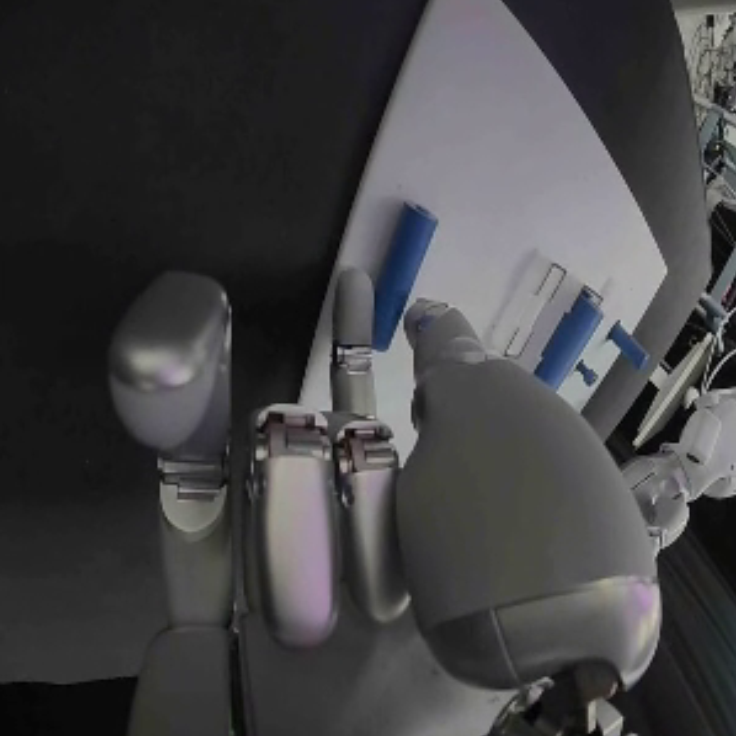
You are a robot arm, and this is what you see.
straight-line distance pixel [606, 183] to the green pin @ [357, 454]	not in this picture
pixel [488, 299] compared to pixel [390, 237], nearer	pixel [390, 237]
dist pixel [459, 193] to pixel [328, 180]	5.7 cm
